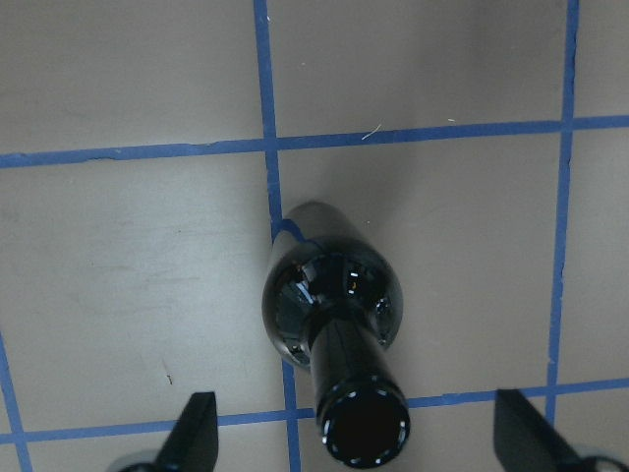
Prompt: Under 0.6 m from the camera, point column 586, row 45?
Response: Yes

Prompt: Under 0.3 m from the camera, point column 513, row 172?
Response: No

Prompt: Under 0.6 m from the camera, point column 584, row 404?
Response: Yes

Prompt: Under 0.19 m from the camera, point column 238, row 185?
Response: No

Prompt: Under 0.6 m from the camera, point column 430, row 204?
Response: Yes

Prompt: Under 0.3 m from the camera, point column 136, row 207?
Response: No

